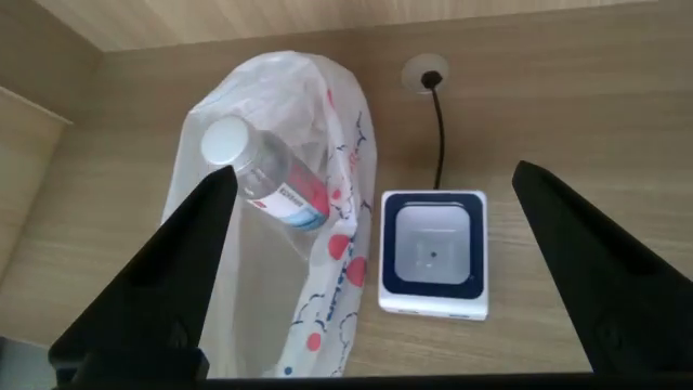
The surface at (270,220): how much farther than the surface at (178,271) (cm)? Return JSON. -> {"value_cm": 32.1}
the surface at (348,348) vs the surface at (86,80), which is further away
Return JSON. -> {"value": "surface at (86,80)"}
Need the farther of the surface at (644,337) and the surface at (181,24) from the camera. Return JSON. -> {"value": "surface at (181,24)"}
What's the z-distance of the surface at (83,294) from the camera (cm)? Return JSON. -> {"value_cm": 45.6}
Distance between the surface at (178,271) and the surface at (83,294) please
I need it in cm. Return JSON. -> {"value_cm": 50.0}
